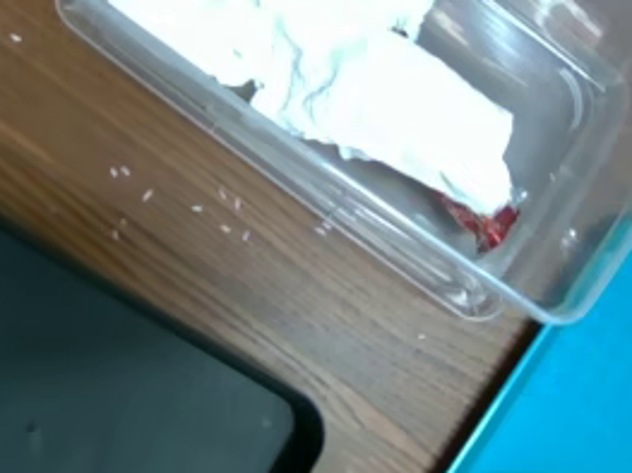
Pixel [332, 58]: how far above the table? 1.7 inches
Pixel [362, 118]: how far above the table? 2.1 inches
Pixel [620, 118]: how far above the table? 0.7 inches
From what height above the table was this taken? 17.9 inches
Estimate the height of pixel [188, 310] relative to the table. 0.0 inches
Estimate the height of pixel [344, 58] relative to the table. 1.9 inches
